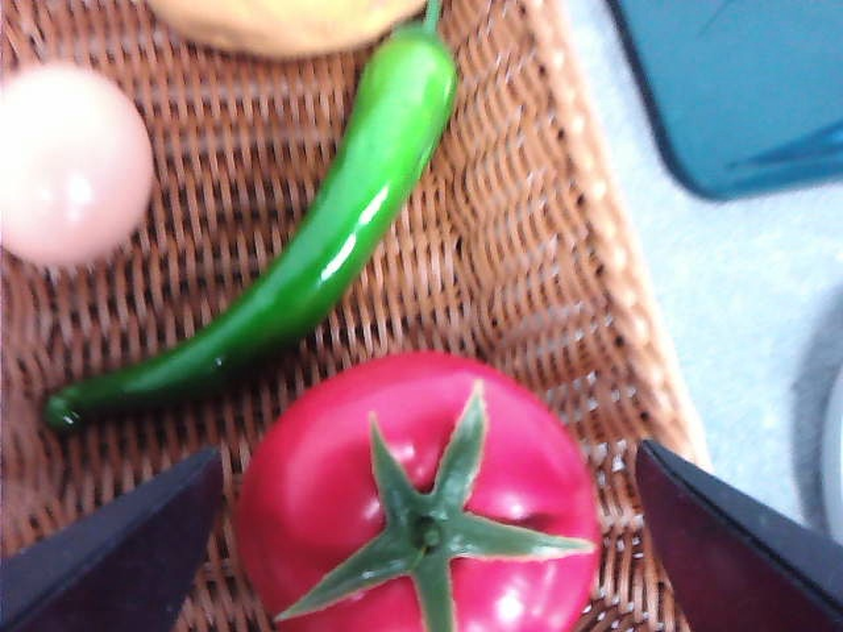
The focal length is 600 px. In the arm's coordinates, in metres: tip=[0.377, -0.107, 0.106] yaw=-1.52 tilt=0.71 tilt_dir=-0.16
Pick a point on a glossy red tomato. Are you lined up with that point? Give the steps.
Glossy red tomato: at (419, 506)
Where the gripper would land if lowered straight down: (435, 460)
Error right in the picture ≈ -0.003 m
Error up in the picture ≈ -0.009 m
Picture right, in the arm's axes = (cos(yaw), sin(yaw)) = (cos(-1.52), sin(-1.52)) = (0.051, -0.999)
Picture up, in the arm's axes = (-sin(yaw), cos(yaw)) = (0.999, 0.051)
Move = error right × picture right + error up × picture up = -0.003 × (0.051, -0.999) + (-0.009) × (0.999, 0.051) = (-0.009, 0.003) m
Goal = tip + move = (0.377, -0.107) + (-0.009, 0.003) = (0.368, -0.104) m
Distance to move = √((-0.009)² + 0.003²) = 0.009 m
Lined up (within 0.02 m)? 0.009 < 0.02, so yes
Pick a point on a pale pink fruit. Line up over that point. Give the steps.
Pale pink fruit: at (70, 163)
Where the gripper would land if lowered straight down: (435, 460)
Error right in the picture ≈ -0.092 m
Error up in the picture ≈ 0.077 m
Picture right, in the arm's axes = (cos(yaw), sin(yaw)) = (cos(-1.52), sin(-1.52)) = (0.051, -0.999)
Picture up, in the arm's axes = (-sin(yaw), cos(yaw)) = (0.999, 0.051)
Move = error right × picture right + error up × picture up = -0.092 × (0.051, -0.999) + 0.077 × (0.999, 0.051) = (0.072, 0.096) m
Goal = tip + move = (0.377, -0.107) + (0.072, 0.096) = (0.449, -0.011) m
Distance to move = √(0.072² + 0.096²) = 0.120 m
Lined up already (within 0.02 m)? 0.120 ≥ 0.02, so no
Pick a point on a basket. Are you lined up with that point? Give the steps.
Basket: at (553, 252)
Where the gripper would land if lowered straight down: (435, 460)
Error right in the picture ≈ 0.042 m
Error up in the picture ≈ 0.065 m
Picture right, in the arm's axes = (cos(yaw), sin(yaw)) = (cos(-1.52), sin(-1.52)) = (0.051, -0.999)
Picture up, in the arm's axes = (-sin(yaw), cos(yaw)) = (0.999, 0.051)
Move = error right × picture right + error up × picture up = 0.042 × (0.051, -0.999) + 0.065 × (0.999, 0.051) = (0.067, -0.039) m
Goal = tip + move = (0.377, -0.107) + (0.067, -0.039) = (0.444, -0.146) m
Distance to move = √(0.067² + (-0.039)²) = 0.078 m
Lined up (within 0.02 m)? 0.078 ≥ 0.02, so no
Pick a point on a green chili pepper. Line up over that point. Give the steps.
Green chili pepper: at (304, 252)
Where the gripper would land if lowered straight down: (435, 460)
Error right in the picture ≈ -0.032 m
Error up in the picture ≈ 0.063 m
Picture right, in the arm's axes = (cos(yaw), sin(yaw)) = (cos(-1.52), sin(-1.52)) = (0.051, -0.999)
Picture up, in the arm's axes = (-sin(yaw), cos(yaw)) = (0.999, 0.051)
Move = error right × picture right + error up × picture up = -0.032 × (0.051, -0.999) + 0.063 × (0.999, 0.051) = (0.061, 0.035) m
Goal = tip + move = (0.377, -0.107) + (0.061, 0.035) = (0.438, -0.072) m
Distance to move = √(0.061² + 0.035²) = 0.070 m
Lined up already (within 0.02 m)? 0.070 ≥ 0.02, so no
